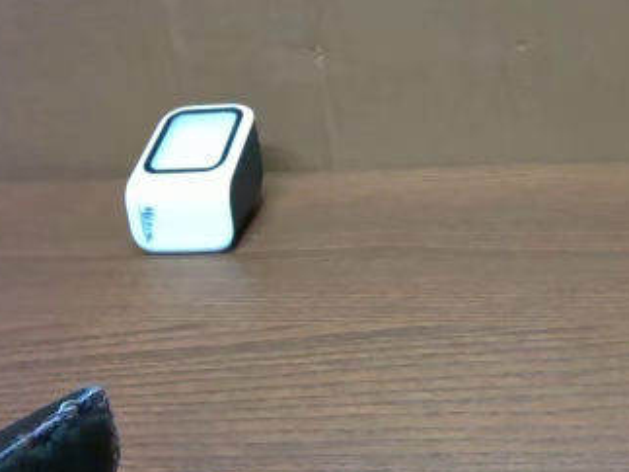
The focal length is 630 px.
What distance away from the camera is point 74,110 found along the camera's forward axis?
72.2 cm

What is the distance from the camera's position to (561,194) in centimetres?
53.9

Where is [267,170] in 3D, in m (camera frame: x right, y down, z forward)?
(-0.047, -0.070, 0.689)

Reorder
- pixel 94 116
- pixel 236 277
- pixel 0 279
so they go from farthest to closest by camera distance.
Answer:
1. pixel 94 116
2. pixel 0 279
3. pixel 236 277

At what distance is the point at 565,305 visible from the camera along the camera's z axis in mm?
405

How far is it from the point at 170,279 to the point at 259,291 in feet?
0.26

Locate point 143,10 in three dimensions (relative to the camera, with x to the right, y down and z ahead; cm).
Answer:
(-16.7, -22.4, 64.5)

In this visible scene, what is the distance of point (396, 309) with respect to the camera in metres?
0.43

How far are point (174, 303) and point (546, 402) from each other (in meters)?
0.28

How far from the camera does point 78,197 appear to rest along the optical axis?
27.40 inches

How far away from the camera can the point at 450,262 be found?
47.3 cm

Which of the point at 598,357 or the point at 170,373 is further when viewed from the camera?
the point at 170,373

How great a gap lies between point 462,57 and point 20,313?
42.5 centimetres

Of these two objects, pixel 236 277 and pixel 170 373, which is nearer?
pixel 170 373

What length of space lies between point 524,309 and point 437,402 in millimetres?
100

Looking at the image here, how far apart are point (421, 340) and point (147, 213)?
262 millimetres

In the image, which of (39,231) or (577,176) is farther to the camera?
(39,231)

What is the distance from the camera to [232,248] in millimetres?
548

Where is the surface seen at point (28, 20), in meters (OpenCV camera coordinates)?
(-0.290, -0.222, 0.685)

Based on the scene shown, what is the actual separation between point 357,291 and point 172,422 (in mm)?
151

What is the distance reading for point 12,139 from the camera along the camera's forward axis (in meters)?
0.76

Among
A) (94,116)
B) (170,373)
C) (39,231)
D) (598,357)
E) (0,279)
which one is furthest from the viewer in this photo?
(94,116)

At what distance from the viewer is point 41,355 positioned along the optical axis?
45.9 cm
